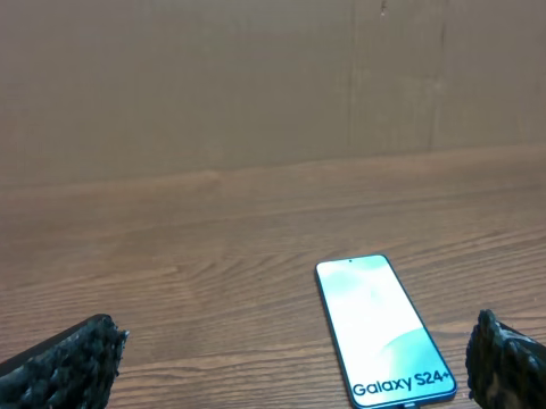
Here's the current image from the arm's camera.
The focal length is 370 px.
Query: In the eye-in-hand camera, how far vertically is the phone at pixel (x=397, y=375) from the gripper's approach line?
Result: down: 15.1 cm
Query: How far laterally do the gripper fingers have to travel to be aligned with the phone?
Result: right: 7.0 cm
Query: Would the gripper still be short of the phone after advancing 20 cm in the direction it points? Yes or no?
Result: no
